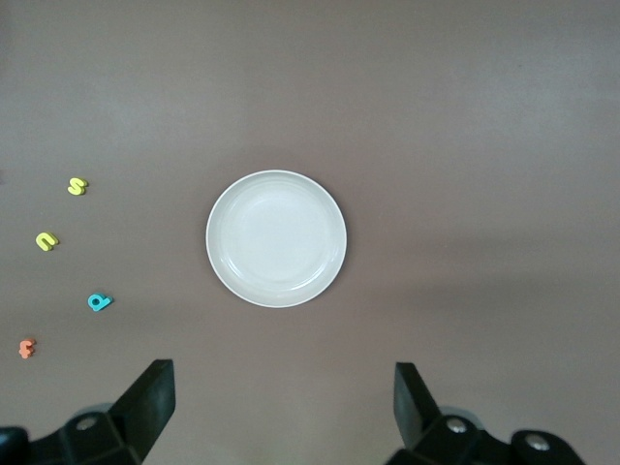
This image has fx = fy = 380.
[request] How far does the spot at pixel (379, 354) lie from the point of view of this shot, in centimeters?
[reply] 58.4
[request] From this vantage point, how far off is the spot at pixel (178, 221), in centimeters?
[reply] 55.1
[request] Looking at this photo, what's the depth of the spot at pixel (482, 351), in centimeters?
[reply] 58.1
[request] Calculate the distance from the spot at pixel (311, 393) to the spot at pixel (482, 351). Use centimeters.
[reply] 27.8
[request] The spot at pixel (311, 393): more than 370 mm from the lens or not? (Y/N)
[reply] Y
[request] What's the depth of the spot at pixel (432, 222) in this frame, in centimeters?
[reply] 54.6
